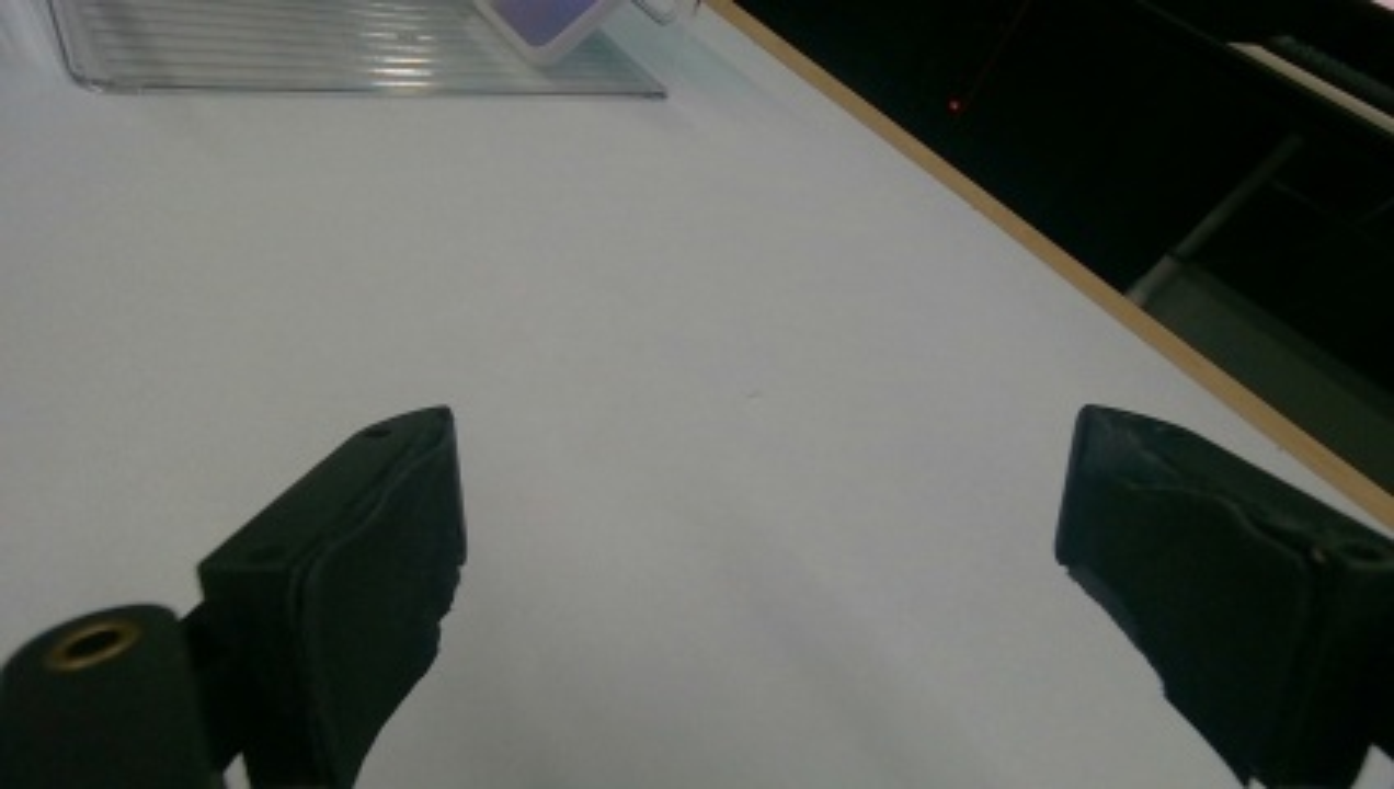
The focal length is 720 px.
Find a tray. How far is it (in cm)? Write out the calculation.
Position in the image: (330, 50)
Opposite edges: (57, 43), (619, 50)
Size in pixels = sqrt((619 - 57)^2 + (50 - 43)^2) = 562 px
Physical size ≈ 24.3 cm
Depth = focal length * physical size / size in pixels = 720 * 24.3 / 562 = 31.1 cm
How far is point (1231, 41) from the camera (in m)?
1.144
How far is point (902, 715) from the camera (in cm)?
17.3
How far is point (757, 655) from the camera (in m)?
0.171
